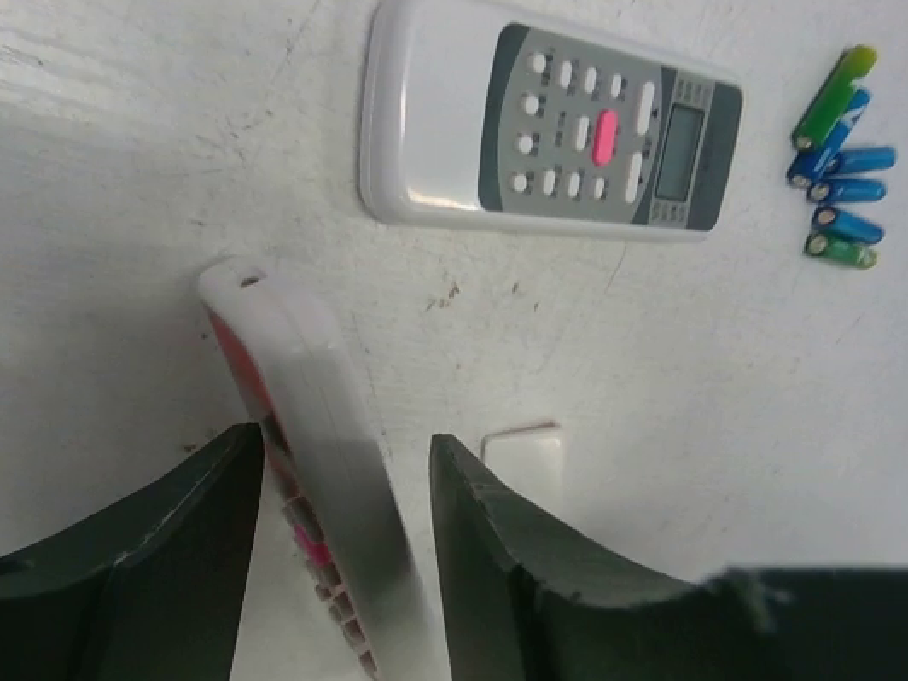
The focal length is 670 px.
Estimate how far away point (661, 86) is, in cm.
18.9
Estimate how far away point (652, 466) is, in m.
0.268
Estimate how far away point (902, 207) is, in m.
0.313
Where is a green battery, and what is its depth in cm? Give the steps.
Position in the image: (855, 62)
Edges: (801, 149), (865, 46)
Span in pixels = √((865 − 801)² + (149 − 46)²) = 121 px
Real span ≈ 4.3 cm
Distance from the camera = focal length × real span ÷ span in pixels = 670 × 4.3 ÷ 121 = 23.8 cm
